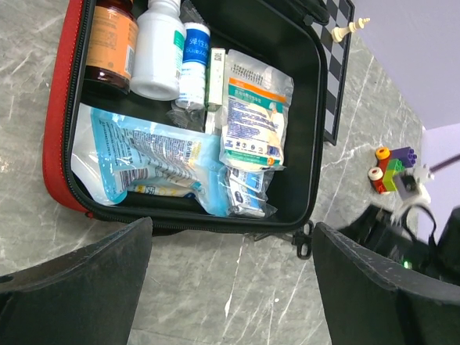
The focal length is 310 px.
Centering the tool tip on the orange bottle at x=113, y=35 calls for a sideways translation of 0.099 m to the left.
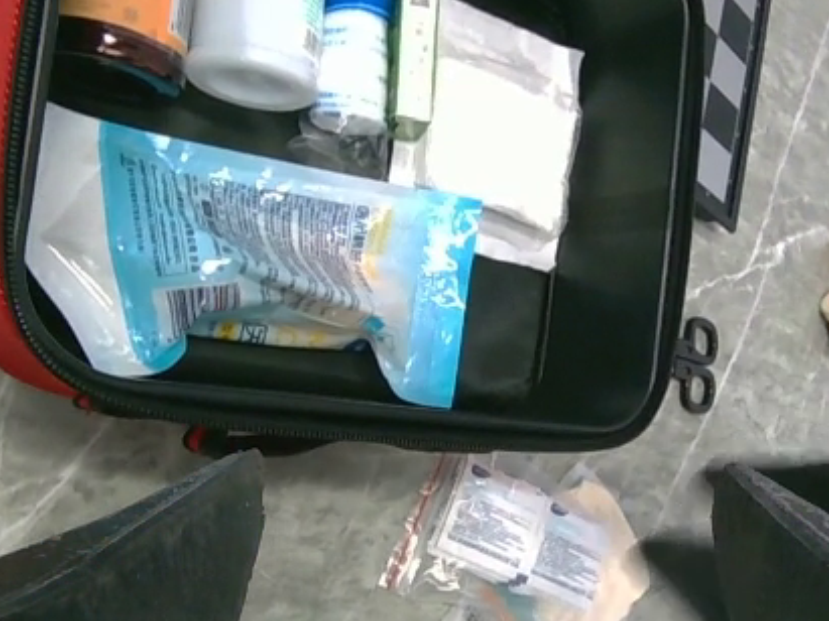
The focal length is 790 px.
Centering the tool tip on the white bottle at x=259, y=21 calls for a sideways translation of 0.083 m to the left.
